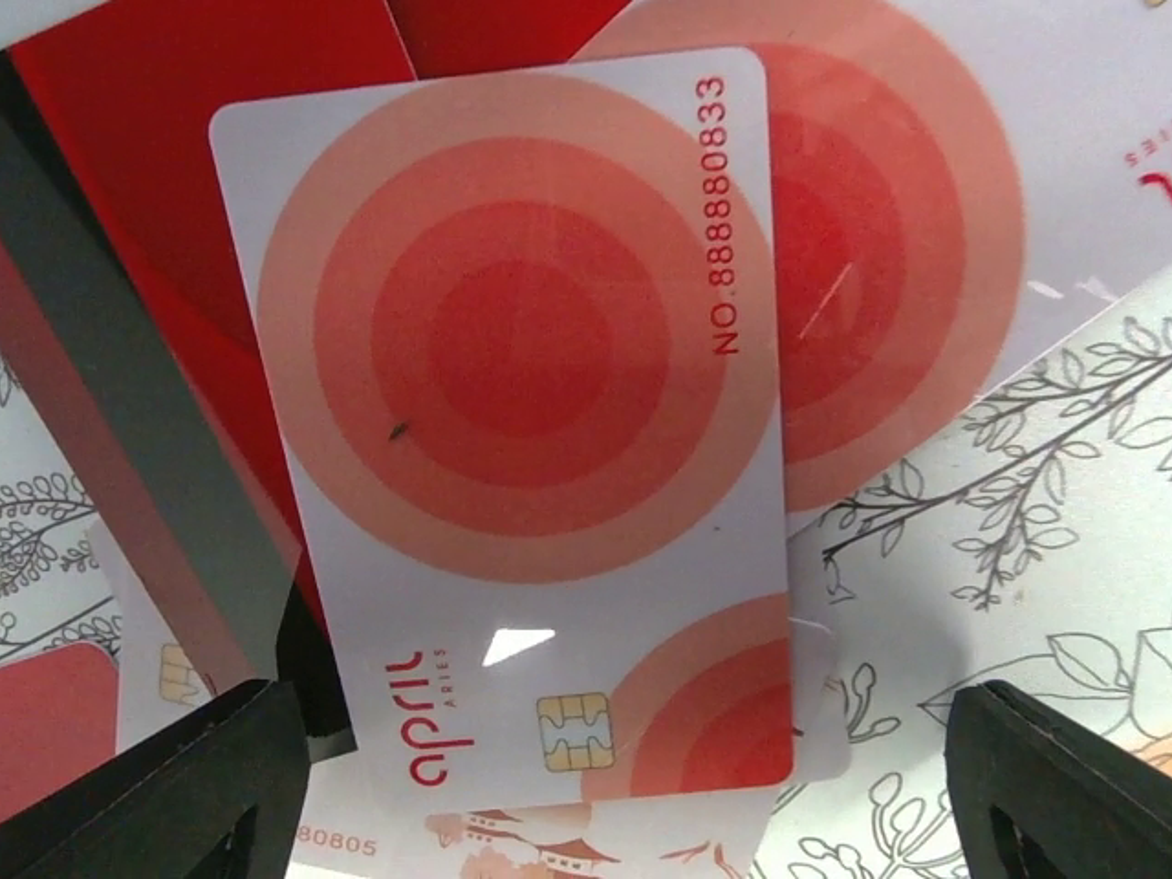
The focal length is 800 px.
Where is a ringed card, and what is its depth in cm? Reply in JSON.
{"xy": [504, 224], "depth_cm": 8.1}
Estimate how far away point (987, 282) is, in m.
0.082
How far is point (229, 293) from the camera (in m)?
0.084
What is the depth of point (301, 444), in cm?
8.9
